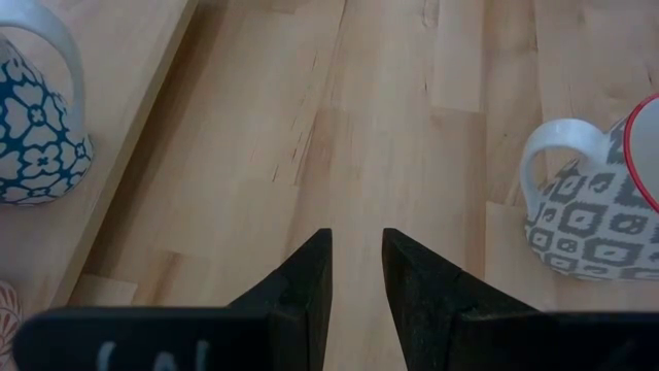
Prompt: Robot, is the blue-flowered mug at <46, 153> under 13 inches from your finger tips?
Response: yes

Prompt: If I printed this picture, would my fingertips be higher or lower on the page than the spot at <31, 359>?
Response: higher

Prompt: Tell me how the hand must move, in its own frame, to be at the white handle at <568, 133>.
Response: right 4.1 inches, up 1.0 inches, forward 2.5 inches

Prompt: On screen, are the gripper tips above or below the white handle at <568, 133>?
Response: below

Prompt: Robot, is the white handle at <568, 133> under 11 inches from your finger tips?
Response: yes

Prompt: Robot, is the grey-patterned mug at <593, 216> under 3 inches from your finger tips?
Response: no

